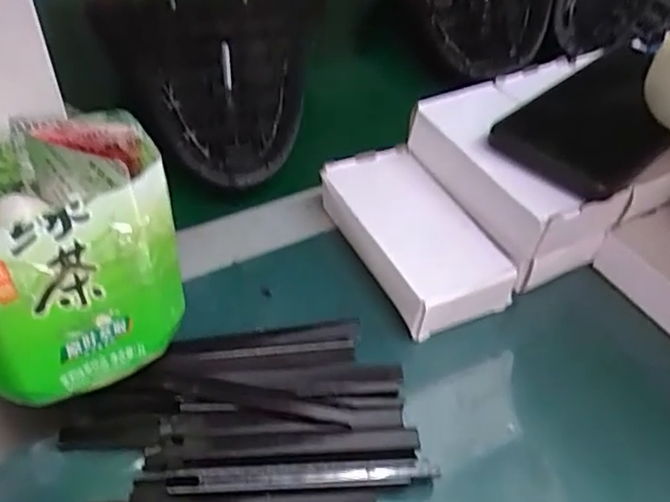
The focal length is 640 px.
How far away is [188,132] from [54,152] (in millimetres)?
206

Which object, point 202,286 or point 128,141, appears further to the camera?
point 202,286

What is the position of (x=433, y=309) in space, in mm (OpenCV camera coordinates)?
(51, 32, 352)

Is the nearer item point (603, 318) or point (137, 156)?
point (137, 156)

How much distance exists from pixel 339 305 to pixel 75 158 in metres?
0.179

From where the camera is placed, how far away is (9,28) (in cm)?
24.9

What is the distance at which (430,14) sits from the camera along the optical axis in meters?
0.623

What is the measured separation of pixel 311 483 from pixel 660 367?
0.240m

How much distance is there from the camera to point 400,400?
328mm

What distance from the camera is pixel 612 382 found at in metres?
0.430

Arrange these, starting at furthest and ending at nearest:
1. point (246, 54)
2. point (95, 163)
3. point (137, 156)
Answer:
point (246, 54)
point (137, 156)
point (95, 163)

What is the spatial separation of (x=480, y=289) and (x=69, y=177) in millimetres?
220

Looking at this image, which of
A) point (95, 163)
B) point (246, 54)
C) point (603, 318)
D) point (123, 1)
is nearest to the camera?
point (95, 163)

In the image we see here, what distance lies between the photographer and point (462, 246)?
39.0cm

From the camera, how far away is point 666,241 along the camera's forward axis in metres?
0.399

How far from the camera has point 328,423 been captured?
311mm

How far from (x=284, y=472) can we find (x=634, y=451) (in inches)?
10.05

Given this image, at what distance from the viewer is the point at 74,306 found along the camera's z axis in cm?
25.6

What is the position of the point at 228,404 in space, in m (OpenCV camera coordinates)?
(-0.054, 0.076, 0.310)

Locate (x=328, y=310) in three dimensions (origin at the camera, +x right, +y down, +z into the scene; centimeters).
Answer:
(-0.6, 3.6, 37.5)

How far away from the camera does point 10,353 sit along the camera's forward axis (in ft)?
0.830

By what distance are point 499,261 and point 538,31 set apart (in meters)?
0.309

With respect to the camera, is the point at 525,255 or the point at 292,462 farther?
the point at 525,255
